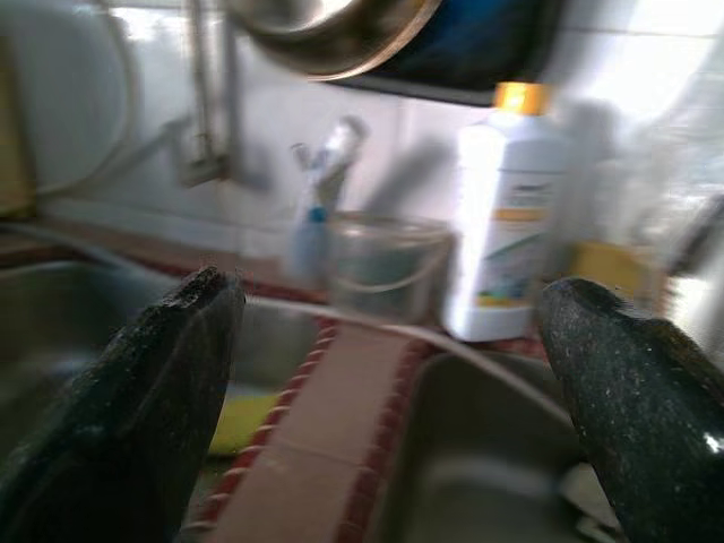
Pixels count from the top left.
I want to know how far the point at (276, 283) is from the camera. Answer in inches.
The camera is 20.1 inches from the point at (276, 283).
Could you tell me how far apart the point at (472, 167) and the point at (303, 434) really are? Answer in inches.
Somewhere around 9.9 inches.
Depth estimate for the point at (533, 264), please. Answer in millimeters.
I'd estimate 401 millimeters.
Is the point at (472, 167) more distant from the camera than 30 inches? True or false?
False
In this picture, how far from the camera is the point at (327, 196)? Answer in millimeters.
Its depth is about 450 millimeters.
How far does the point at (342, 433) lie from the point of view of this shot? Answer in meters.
About 0.306 meters.
